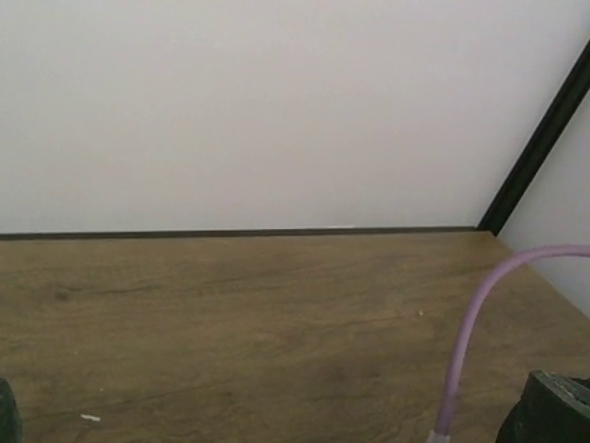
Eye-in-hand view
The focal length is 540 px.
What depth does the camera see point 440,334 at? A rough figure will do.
approximately 27 in

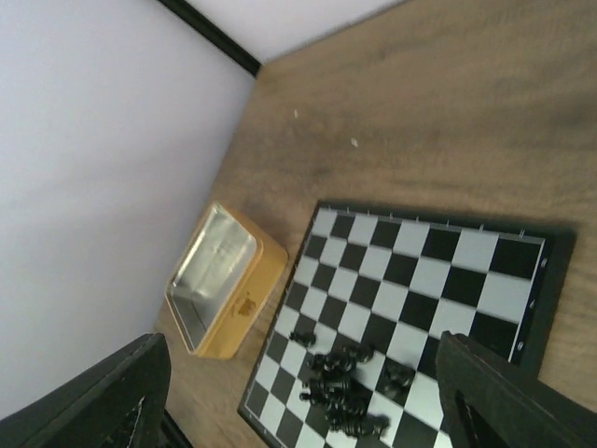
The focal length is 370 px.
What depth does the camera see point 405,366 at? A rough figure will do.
approximately 12 in

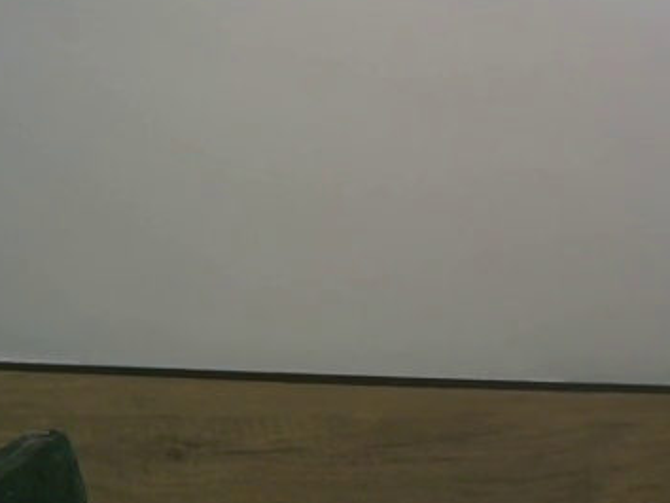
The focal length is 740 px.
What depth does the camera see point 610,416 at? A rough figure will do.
approximately 31 in

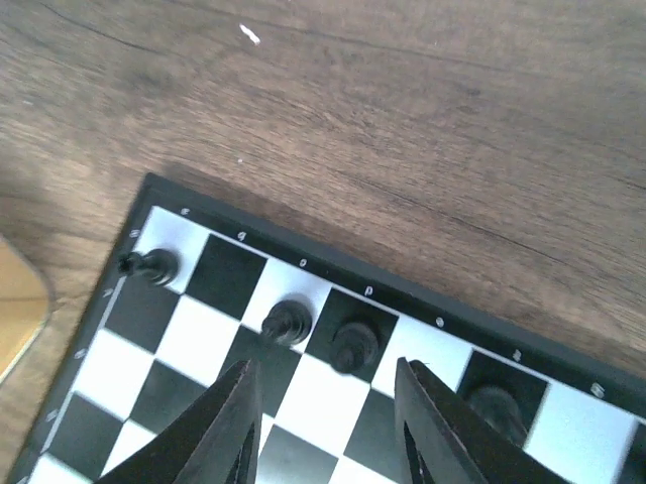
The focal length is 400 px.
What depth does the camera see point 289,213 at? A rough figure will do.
approximately 8 in

